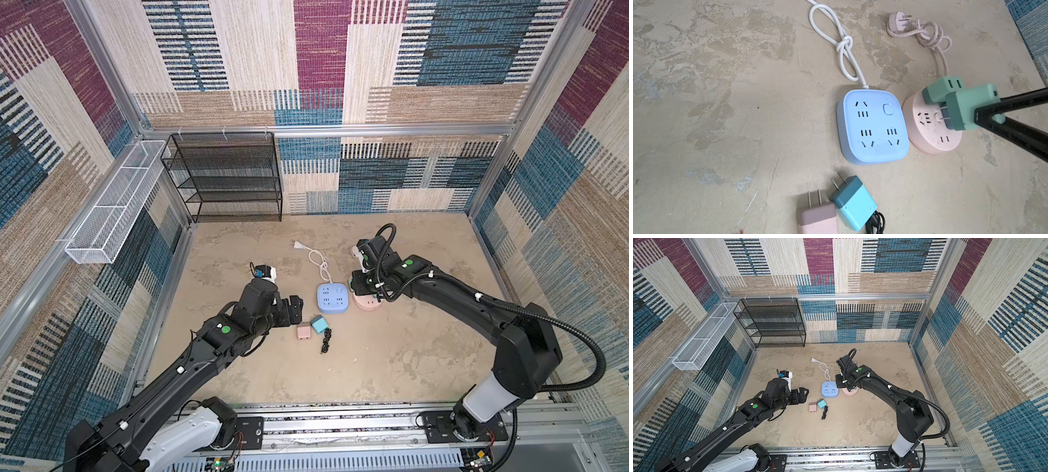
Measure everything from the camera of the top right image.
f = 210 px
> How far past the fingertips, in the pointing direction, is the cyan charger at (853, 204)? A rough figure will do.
about 11 cm
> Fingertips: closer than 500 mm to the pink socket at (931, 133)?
yep
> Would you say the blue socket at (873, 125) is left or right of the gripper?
right
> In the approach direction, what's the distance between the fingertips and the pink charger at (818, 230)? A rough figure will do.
about 8 cm
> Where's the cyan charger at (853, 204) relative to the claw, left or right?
right
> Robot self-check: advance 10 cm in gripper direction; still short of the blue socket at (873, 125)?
yep
